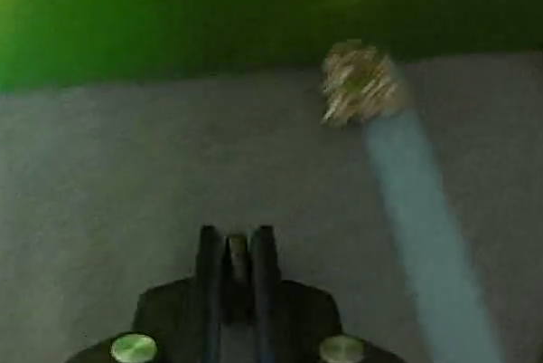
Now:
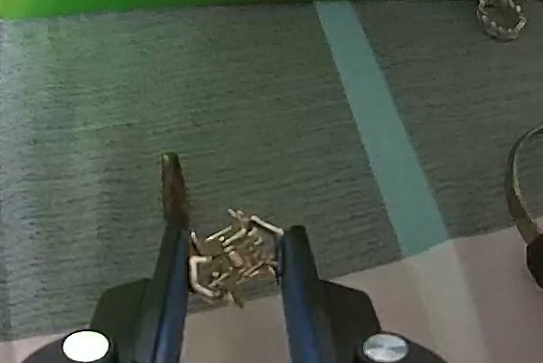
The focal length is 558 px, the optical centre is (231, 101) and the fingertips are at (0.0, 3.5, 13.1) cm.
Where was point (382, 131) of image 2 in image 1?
[432, 254]
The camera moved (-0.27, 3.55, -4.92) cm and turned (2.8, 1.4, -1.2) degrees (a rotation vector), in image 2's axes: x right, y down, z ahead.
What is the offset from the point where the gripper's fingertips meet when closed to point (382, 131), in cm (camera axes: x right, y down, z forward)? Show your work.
Same point in image 1: (432, 254)
Lens distortion: significant, but it mostly cancels in the depth
With the camera's turn undone = (432, 254) rotated by (-2.8, -1.4, 1.2) degrees = (416, 286)
Parallax in y = 286 - 131 = 155 px
Pixels from centre = 286 - 101 = 185 px
Depth = (focal length * move down - pixels from centre * move ahead) / parallax = (558 * 3.55 - 185 * (-4.92)) / 155 = (1980.9 - (-910.2)) / 155 = 2891.1 / 155 = 18.7 cm
Right of the camera ≈ 5.2 cm
Down from the camera ≈ 1.0 cm
From the fingertips = (right, down, depth) - fingertips = (5.2, 1.0, 18.7) - (0.0, 3.5, 13.1) = (5.2, -2.5, 5.6) cm
Between the fingers? no
